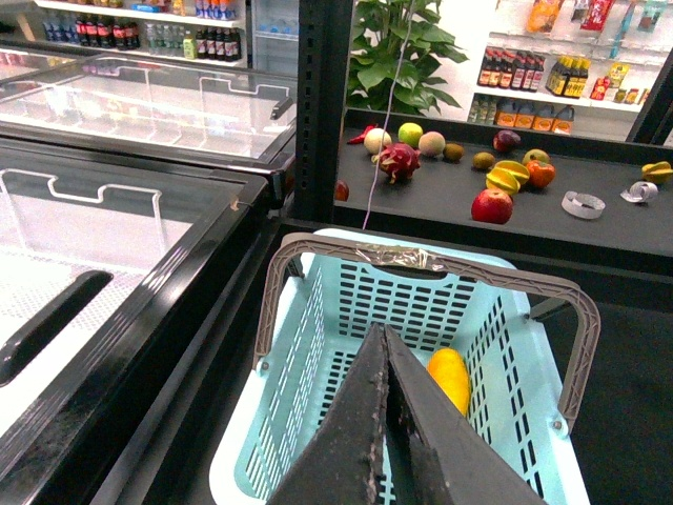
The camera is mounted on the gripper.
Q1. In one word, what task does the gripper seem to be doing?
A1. Grasping

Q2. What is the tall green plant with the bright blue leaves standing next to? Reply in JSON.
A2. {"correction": "The plant's leaves are green, not blue.", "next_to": "shelves of bottled drinks"}

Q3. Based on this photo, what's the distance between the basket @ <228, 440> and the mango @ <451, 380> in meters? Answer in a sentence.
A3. It comes to 0.340 m.

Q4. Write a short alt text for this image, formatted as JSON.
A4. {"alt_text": "A robot gripper reaches into a pale shopping basket in a store setting, with fruit on a dark counter and bottles on shelves behind."}

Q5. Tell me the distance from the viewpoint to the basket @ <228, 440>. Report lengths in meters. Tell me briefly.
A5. About 0.343 m from the camera.

